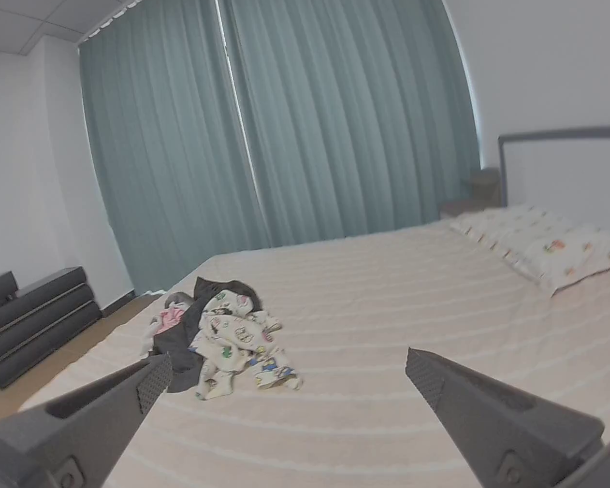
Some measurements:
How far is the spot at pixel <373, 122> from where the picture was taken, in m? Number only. 1.574
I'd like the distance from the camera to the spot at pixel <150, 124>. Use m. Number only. 1.789
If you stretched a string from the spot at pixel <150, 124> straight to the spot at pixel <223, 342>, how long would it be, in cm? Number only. 207.8
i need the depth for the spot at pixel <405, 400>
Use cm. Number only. 41.2
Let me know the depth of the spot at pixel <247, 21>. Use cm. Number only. 142.8
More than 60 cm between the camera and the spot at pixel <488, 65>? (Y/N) Y.
